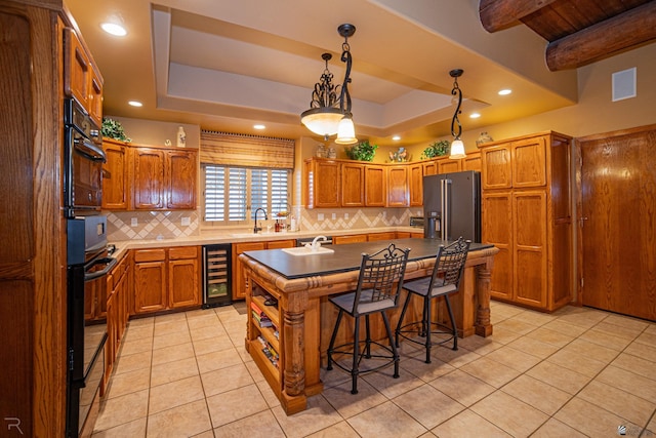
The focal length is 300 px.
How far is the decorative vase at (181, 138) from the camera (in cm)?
414.1
